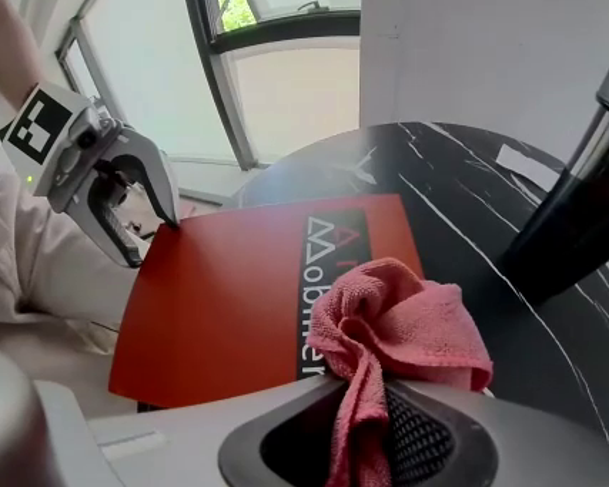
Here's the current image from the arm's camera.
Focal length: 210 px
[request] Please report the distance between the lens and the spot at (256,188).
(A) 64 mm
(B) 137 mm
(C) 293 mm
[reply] C
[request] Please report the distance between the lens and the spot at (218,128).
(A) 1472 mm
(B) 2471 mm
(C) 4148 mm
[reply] A
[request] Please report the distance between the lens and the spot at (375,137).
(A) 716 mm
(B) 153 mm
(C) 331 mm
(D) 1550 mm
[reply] C
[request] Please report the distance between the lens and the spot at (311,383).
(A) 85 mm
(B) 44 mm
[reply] A
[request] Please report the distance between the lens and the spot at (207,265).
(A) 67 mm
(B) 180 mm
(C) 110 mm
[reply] B
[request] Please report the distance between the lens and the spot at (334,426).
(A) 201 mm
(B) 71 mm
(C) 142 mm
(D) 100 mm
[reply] B
